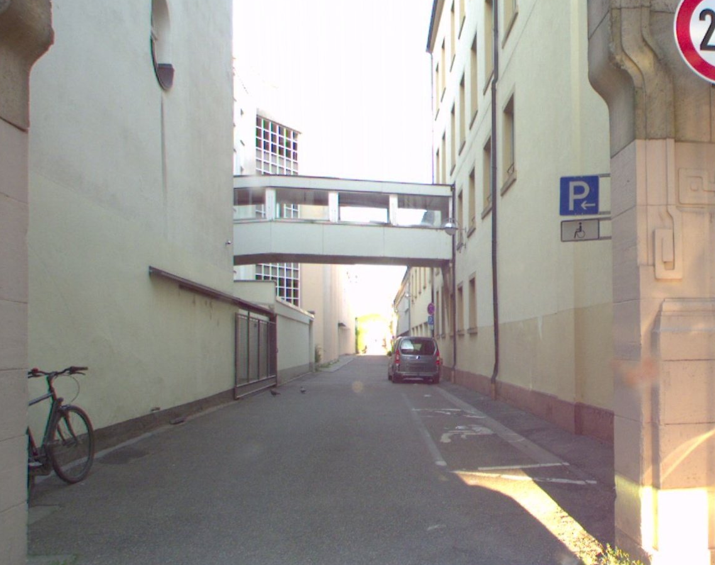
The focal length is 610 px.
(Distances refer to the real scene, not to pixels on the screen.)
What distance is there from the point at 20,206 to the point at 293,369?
21754 mm

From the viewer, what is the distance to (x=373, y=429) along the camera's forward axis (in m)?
9.25

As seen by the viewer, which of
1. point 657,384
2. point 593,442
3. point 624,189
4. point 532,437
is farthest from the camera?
point 532,437

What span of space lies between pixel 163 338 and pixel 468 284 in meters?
11.0

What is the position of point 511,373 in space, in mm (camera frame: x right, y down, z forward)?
(3361, 1909, 12597)

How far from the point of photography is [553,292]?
9434mm

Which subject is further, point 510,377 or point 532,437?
point 510,377

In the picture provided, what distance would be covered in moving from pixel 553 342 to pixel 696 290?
628 cm

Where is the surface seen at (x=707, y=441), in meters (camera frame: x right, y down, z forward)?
(1.99, 0.89, 3.07)

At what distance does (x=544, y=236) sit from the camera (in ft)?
32.7

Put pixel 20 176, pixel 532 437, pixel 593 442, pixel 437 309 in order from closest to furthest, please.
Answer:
1. pixel 20 176
2. pixel 593 442
3. pixel 532 437
4. pixel 437 309

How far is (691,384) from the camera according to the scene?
3.11 metres

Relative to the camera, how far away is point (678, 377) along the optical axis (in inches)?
122

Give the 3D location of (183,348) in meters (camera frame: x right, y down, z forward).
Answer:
(-2.76, 1.14, 11.21)

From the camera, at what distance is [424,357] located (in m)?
22.9

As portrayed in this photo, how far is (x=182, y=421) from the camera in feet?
34.7

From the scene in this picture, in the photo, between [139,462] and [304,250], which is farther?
[304,250]

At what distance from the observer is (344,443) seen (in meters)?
7.92

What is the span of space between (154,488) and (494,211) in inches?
404

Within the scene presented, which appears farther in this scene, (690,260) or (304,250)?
(304,250)

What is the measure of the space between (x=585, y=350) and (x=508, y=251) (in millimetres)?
5320

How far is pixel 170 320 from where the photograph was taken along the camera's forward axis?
416 inches

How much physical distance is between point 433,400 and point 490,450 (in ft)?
24.7
